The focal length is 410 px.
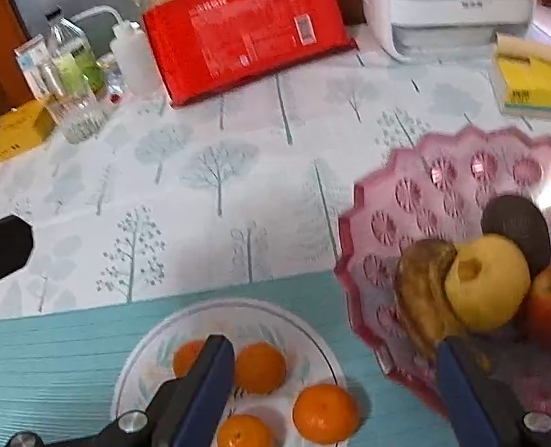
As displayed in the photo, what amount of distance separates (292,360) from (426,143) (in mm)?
220

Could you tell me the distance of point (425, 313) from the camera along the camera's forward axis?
0.24 m

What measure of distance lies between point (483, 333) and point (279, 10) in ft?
1.62

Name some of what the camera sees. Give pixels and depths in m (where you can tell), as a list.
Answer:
- browned banana (422, 283): 0.258 m
- yellow carton (10, 129): 0.619 m
- pink glass bowl (398, 205)
- yellow apple (487, 281): 0.244 m
- yellow box (543, 81): 0.392 m
- dark avocado (517, 226): 0.278 m

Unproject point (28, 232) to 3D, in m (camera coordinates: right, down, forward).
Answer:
(-0.088, 0.002, 0.122)

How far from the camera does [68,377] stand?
0.34 metres

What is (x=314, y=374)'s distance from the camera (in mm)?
296

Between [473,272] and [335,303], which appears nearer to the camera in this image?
[473,272]

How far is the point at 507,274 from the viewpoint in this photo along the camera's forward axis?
241 millimetres

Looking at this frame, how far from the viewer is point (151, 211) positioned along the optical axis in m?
0.45

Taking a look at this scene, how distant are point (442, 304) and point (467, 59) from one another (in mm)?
461

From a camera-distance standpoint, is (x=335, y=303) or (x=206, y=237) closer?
(x=335, y=303)

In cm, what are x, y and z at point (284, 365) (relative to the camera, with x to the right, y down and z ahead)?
(0.5, 10.6, 28.6)

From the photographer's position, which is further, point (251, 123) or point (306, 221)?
point (251, 123)

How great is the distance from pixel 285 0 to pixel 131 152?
307 millimetres

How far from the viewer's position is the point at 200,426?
85 millimetres

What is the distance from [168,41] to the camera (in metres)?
0.51

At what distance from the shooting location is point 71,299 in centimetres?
39.5
